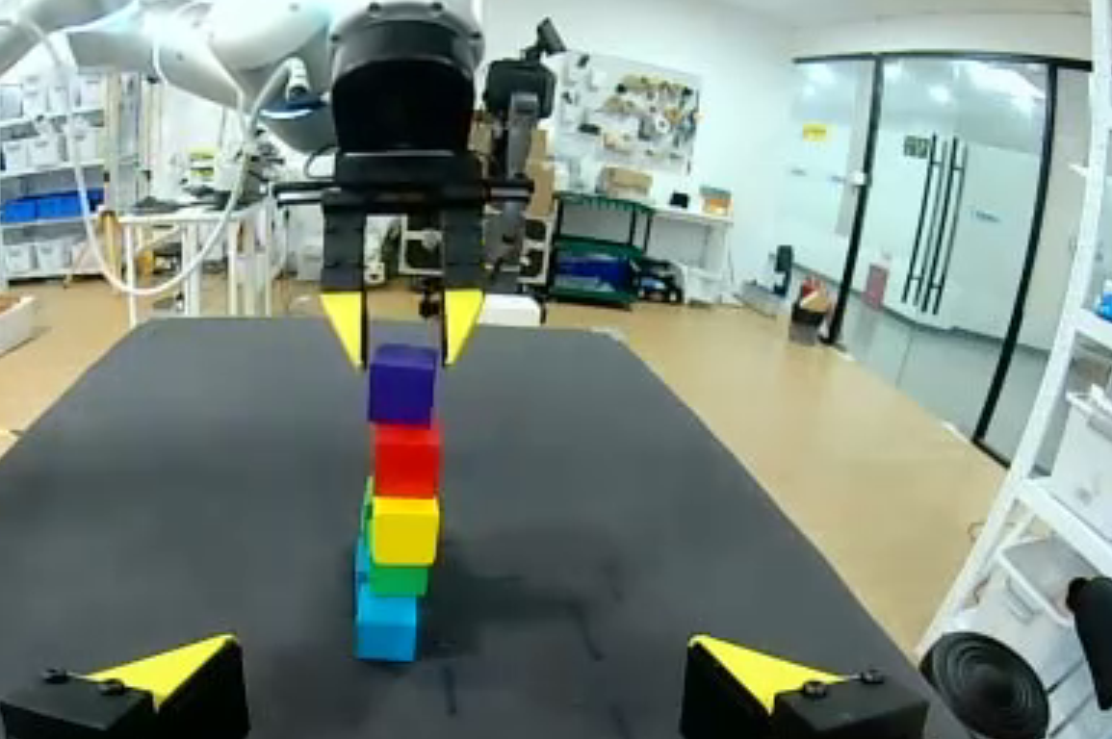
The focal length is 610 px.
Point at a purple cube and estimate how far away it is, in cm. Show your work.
Pixel: (400, 368)
Opposite edges: (399, 422), (405, 344)
Size in pixels = √((405 - 399)² + (422 - 344)²) = 78 px
Physical size ≈ 3.6 cm
Depth = focal length · physical size / size in pixels = 610 · 3.6 / 78 = 28.2 cm
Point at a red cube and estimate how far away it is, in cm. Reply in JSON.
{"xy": [405, 451], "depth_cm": 27.8}
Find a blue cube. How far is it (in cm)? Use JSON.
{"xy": [388, 619], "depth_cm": 29.4}
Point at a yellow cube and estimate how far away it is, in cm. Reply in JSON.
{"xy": [405, 523], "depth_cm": 28.0}
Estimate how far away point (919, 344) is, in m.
3.190
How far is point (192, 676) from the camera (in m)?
0.085
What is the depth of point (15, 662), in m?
0.245
